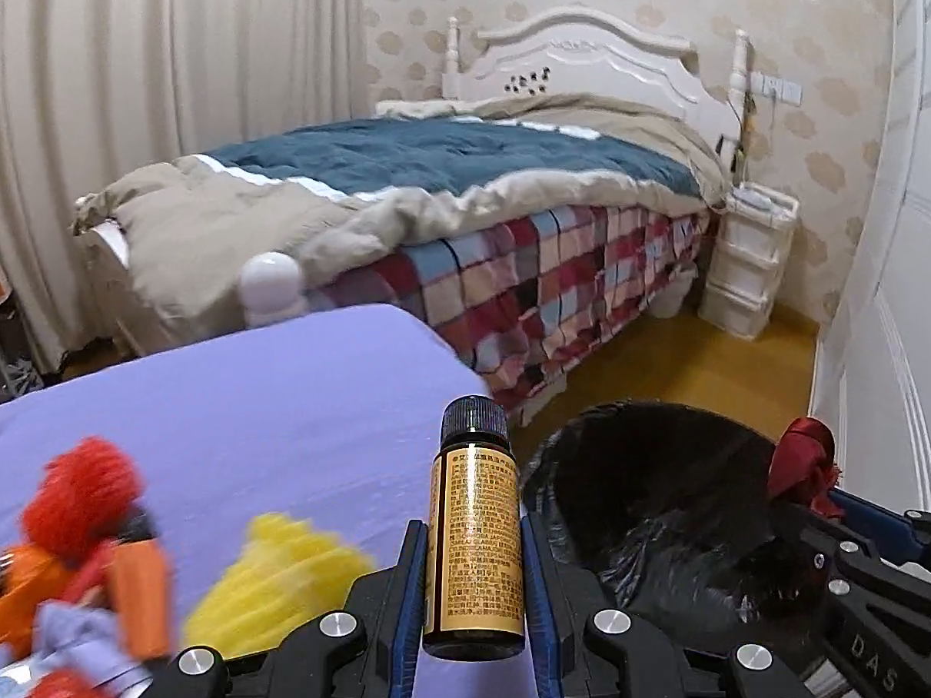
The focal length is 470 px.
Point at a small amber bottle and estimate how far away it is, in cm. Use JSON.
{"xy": [472, 538], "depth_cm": 10.6}
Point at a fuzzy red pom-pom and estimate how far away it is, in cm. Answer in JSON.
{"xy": [81, 492], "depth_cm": 16.5}
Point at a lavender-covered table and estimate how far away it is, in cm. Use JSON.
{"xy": [251, 430], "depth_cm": 25.8}
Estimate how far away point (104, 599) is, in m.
0.151
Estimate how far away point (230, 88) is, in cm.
146.8
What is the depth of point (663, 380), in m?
1.400
